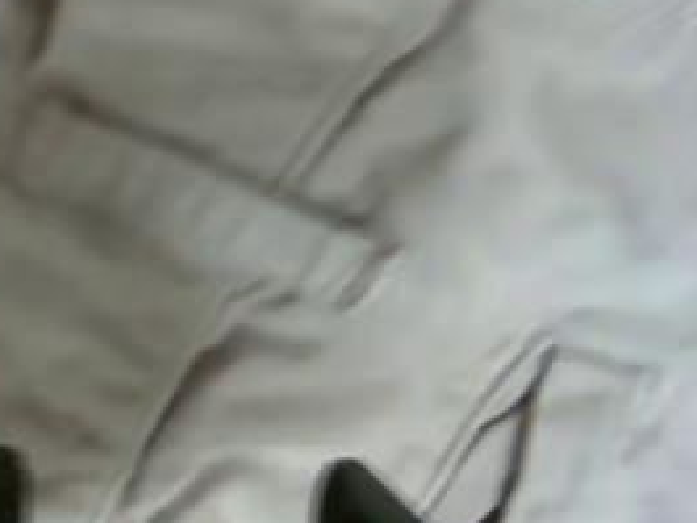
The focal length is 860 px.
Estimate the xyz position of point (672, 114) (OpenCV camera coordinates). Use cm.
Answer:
(5.6, -2.7, 16.3)

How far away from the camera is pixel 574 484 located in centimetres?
19.3

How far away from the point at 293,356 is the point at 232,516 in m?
0.038

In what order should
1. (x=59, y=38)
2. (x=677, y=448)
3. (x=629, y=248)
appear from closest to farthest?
1. (x=59, y=38)
2. (x=629, y=248)
3. (x=677, y=448)

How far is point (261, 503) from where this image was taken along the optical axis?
17.6 cm

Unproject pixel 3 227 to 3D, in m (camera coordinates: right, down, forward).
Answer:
(-0.059, -0.006, 0.140)

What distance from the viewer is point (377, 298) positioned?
0.537ft

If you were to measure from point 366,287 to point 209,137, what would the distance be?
1.64 inches

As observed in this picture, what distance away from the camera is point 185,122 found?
0.140 m

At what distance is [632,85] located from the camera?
159 mm

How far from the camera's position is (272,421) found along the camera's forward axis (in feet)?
0.552

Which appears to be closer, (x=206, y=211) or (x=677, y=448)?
(x=206, y=211)

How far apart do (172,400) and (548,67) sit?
0.089 metres

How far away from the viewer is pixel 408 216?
0.521ft

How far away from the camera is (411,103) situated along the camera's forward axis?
150 mm

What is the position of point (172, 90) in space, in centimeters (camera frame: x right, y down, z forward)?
(-2.9, -2.8, 13.7)

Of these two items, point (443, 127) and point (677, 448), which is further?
point (677, 448)

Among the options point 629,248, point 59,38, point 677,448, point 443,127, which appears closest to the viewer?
point 59,38

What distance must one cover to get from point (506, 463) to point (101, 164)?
0.104 meters

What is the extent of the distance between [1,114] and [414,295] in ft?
0.269

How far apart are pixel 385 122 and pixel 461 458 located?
73 millimetres

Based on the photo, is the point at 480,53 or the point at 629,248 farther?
the point at 629,248

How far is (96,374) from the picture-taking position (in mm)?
154
